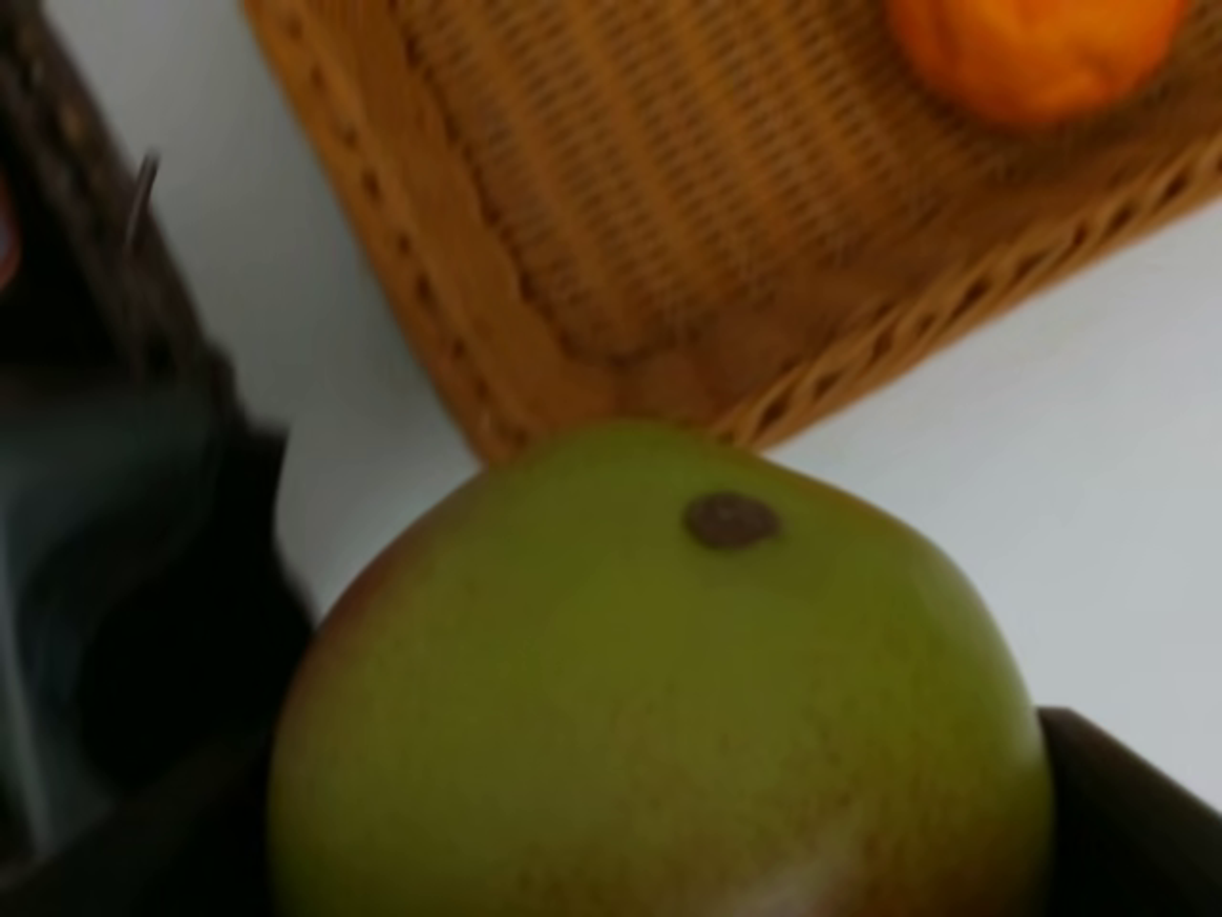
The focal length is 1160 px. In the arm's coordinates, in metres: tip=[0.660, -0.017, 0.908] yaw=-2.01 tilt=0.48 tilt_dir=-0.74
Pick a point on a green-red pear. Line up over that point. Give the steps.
Green-red pear: pixel (650, 709)
Where the gripper would land: (656, 748)
Gap right in the picture ≈ -0.008 m
Gap up in the picture ≈ 0.010 m
Picture right, in the arm's axes = (cos(yaw), sin(yaw)) = (cos(-2.01), sin(-2.01)) = (-0.425, -0.905)
Picture up, in the arm's axes = (-sin(yaw), cos(yaw)) = (0.905, -0.425)
Move = gap right · picture right + gap up · picture up = -0.008 · (-0.425, -0.905) + 0.010 · (0.905, -0.425) = (0.012, 0.003) m
Goal = tip + move = (0.660, -0.017) + (0.012, 0.003) = (0.672, -0.014) m
Length of the move = √(0.012² + 0.003²) = 0.012 m
Lined up to begin with (within 0.02 m)? 0.012 < 0.02, so yes
